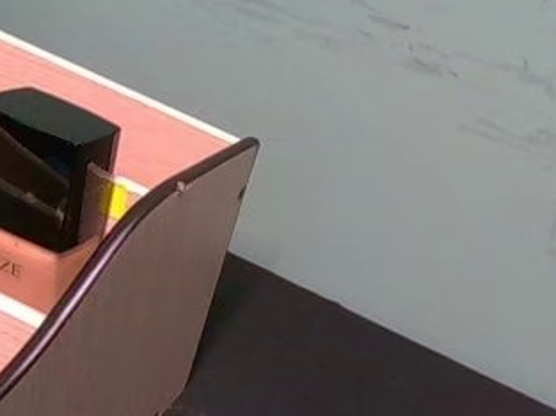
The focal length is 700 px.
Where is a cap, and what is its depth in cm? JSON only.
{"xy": [39, 173], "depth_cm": 21.7}
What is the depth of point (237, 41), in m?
0.442
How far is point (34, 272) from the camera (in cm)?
23.1
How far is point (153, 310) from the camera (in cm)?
25.8
